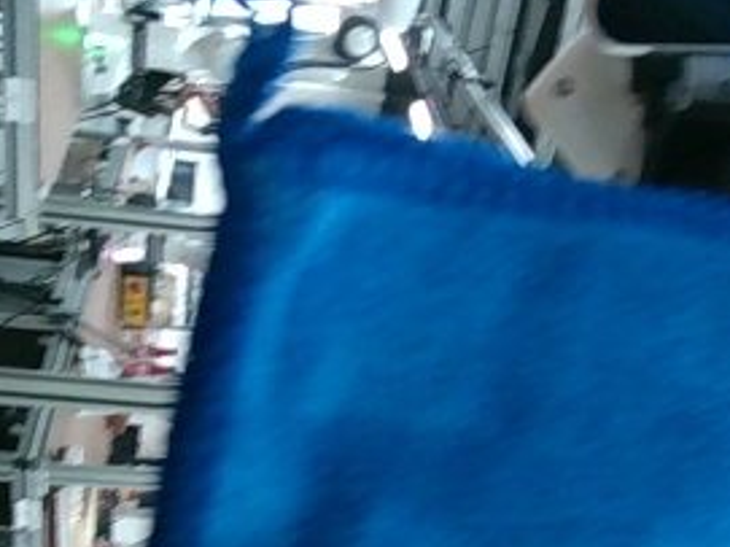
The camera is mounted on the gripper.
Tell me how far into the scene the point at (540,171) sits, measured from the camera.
0.138 m

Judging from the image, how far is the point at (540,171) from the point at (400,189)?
0.020 m

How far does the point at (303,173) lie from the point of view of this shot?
0.127 m

